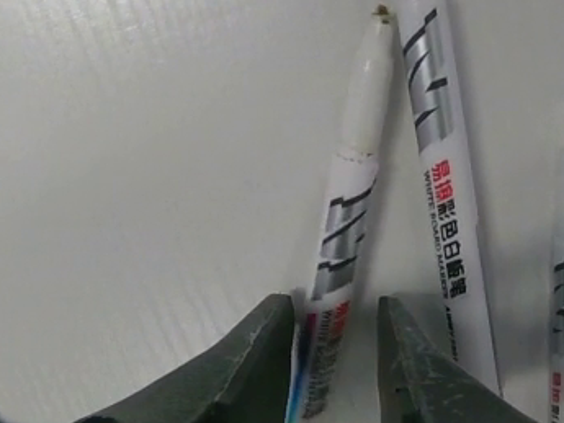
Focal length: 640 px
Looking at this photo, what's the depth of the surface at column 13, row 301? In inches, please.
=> 6.5
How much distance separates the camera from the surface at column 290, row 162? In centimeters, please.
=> 14.2
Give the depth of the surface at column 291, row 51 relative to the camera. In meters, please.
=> 0.136
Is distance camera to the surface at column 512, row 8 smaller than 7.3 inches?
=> Yes
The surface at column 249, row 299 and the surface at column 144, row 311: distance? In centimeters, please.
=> 2.6
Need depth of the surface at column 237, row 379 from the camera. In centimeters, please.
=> 9.8
